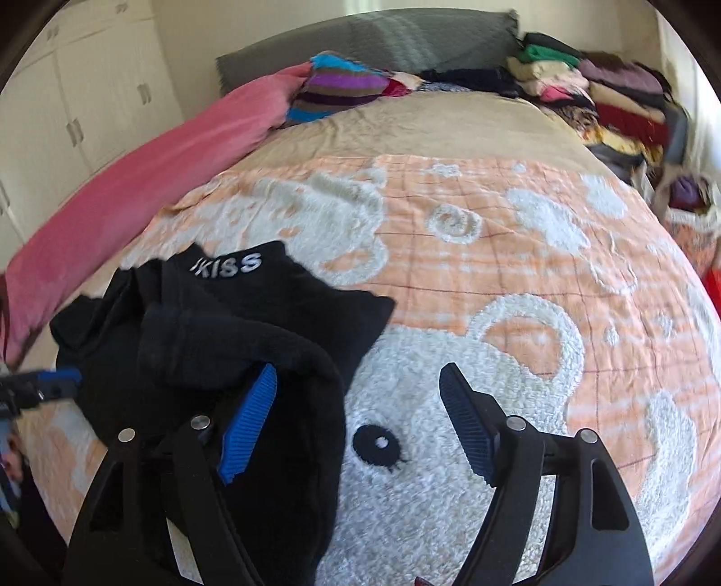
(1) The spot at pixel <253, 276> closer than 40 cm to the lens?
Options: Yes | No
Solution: Yes
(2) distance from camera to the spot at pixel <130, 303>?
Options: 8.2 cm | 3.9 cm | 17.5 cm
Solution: 17.5 cm
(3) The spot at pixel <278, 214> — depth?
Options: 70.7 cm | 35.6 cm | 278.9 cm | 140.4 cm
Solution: 35.6 cm
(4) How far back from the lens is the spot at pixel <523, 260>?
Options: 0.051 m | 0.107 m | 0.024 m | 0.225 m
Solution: 0.225 m
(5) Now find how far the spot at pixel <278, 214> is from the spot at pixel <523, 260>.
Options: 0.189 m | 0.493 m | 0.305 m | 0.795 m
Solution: 0.305 m
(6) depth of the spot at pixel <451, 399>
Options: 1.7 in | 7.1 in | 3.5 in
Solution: 3.5 in
